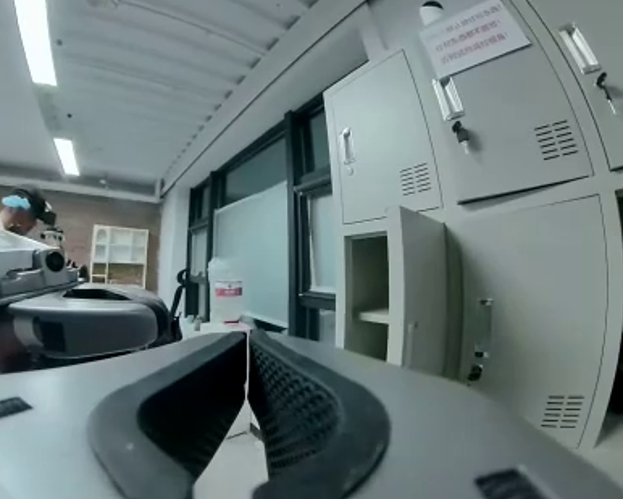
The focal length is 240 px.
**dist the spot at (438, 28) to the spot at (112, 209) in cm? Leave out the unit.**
475

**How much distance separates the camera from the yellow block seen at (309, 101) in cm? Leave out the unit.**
not in frame

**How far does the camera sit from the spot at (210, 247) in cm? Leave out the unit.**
298

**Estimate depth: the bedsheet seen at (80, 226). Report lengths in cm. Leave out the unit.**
bedsheet not visible

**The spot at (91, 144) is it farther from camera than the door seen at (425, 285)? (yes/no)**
yes

